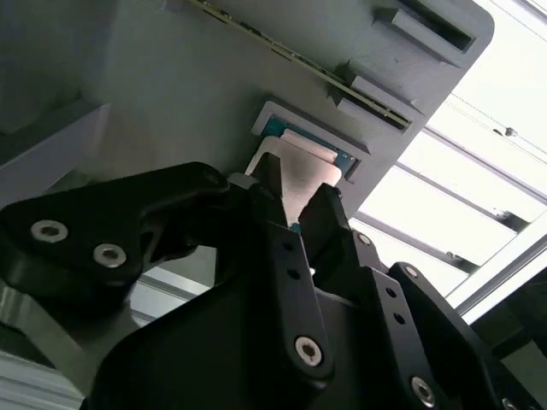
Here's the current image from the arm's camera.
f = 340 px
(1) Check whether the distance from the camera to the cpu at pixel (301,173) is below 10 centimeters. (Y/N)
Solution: N
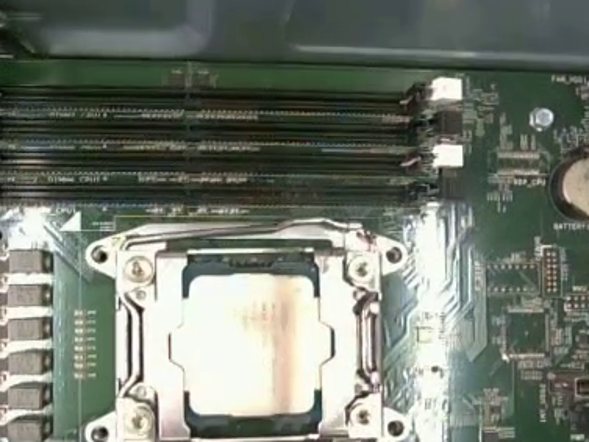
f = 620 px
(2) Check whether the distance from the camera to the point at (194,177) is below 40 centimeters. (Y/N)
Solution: Y
